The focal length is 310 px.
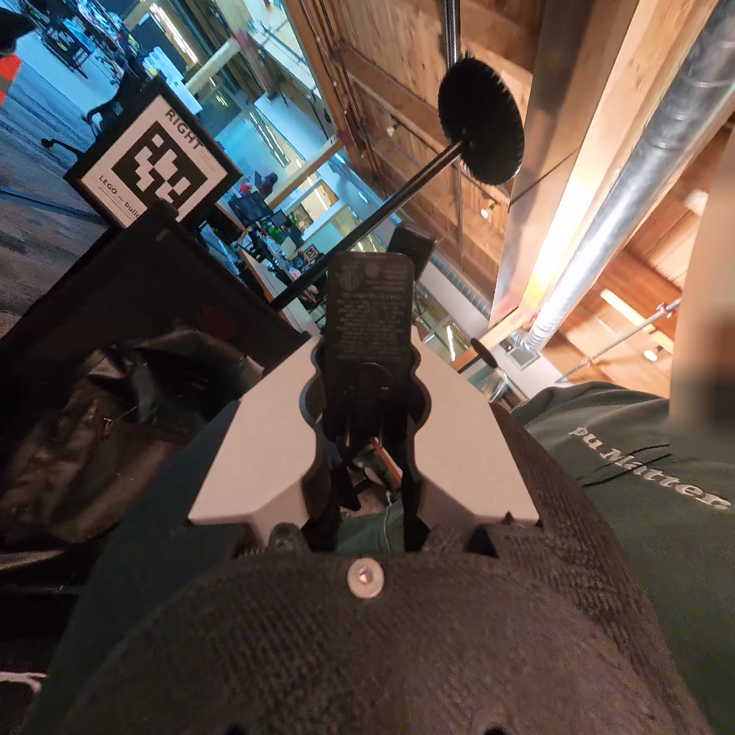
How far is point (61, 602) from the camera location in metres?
0.442

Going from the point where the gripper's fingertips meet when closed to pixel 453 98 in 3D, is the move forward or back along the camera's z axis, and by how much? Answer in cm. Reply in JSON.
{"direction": "forward", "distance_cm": 91.0}

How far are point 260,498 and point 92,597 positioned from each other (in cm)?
2.9

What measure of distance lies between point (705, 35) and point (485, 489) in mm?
1854

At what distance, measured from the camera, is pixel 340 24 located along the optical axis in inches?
173.62

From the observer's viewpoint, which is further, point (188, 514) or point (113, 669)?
point (188, 514)

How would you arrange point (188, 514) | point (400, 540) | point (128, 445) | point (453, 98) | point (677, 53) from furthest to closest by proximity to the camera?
point (677, 53) → point (453, 98) → point (128, 445) → point (400, 540) → point (188, 514)

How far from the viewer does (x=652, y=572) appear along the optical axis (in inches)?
7.56

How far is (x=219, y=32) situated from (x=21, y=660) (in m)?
7.254

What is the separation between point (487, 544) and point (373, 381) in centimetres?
6.5

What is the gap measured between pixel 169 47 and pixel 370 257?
7.065m

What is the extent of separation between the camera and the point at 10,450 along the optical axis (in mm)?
430

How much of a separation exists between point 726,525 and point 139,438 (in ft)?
2.277

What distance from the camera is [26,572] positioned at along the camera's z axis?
414 millimetres

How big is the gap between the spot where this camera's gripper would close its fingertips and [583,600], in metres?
0.120

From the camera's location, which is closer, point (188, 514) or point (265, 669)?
point (265, 669)

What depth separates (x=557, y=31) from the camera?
1175 mm

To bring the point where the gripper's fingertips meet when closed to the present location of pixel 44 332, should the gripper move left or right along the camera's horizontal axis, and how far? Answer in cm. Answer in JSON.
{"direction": "left", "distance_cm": 54.9}

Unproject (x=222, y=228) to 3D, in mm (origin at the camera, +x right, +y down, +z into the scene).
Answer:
(-1640, -1571, 3481)

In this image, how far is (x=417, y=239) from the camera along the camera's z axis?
305 millimetres

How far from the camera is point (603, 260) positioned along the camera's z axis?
2141 mm

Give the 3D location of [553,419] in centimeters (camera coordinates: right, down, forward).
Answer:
(20.8, 5.9, 34.5)

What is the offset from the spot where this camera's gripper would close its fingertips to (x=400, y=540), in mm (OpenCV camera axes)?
(35, 197, 172)

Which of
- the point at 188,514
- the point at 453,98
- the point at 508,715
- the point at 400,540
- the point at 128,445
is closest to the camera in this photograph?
the point at 508,715

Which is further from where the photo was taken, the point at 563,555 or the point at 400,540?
the point at 400,540

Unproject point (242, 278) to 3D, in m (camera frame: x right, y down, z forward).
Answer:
(-0.955, -0.682, 2.362)

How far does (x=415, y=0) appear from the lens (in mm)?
2719
